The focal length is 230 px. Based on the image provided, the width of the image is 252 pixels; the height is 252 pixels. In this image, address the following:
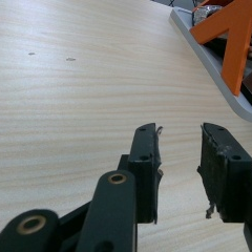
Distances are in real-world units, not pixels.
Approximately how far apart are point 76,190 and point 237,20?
0.260 metres

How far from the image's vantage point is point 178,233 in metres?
0.149

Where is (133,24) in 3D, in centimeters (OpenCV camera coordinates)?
(1.2, -14.3, 32.3)

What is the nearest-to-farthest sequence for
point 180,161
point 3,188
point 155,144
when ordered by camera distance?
1. point 155,144
2. point 3,188
3. point 180,161

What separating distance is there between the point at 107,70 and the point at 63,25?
7.8 cm

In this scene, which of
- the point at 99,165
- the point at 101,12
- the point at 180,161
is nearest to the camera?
the point at 99,165

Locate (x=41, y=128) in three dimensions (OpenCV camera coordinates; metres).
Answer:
(-0.059, 0.002, 0.172)

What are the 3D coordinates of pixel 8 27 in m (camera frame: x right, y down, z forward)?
(-0.107, -0.092, 0.231)

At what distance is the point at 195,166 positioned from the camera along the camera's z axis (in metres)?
0.189

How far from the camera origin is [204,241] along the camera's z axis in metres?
0.149

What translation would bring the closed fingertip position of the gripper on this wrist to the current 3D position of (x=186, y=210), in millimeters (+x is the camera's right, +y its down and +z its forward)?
(17, 54, 50)

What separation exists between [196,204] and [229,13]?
9.40 inches

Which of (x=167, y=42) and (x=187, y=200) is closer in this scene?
(x=187, y=200)

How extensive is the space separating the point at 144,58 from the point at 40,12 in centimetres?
12.3

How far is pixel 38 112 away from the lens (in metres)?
0.179

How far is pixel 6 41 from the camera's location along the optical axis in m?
0.218

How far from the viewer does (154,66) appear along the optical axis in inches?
10.61

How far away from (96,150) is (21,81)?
83mm

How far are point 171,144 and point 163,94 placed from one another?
6.5cm

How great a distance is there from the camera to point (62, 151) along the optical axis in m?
0.165

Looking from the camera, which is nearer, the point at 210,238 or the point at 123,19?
the point at 210,238

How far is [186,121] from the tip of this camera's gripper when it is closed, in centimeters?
11.9

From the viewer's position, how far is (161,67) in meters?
0.273

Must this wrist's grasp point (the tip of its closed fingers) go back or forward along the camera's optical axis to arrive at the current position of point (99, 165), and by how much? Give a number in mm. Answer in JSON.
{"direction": "forward", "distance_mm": 55}

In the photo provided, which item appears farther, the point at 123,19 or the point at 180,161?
the point at 123,19

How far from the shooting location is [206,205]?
0.551 feet

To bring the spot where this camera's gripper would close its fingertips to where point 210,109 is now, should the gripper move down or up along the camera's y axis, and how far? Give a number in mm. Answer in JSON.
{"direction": "up", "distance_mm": 26}
